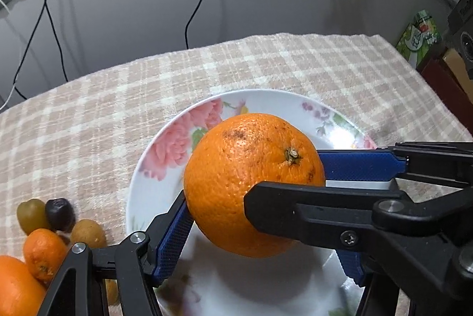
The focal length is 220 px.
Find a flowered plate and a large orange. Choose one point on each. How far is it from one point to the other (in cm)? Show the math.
Flowered plate: at (294, 302), depth ~ 10.1 cm
Large orange: at (248, 150), depth ~ 8.8 cm
Gap across the image ~ 9.5 cm
Depth gap = 10.1 - 8.8 = 1.3 cm
Total distance = sqrt(gap across the image**2 + depth gap**2) = sqrt(9.5**2 + 1.3**2) = 9.6 cm
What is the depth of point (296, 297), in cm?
10.4
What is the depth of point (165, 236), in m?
0.077
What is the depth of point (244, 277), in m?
0.112
